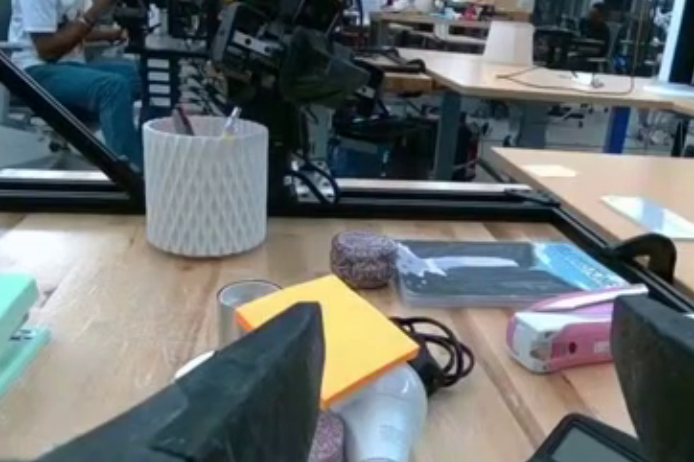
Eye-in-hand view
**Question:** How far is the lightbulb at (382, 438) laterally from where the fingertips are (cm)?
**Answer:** 2.4 centimetres to the left or so.

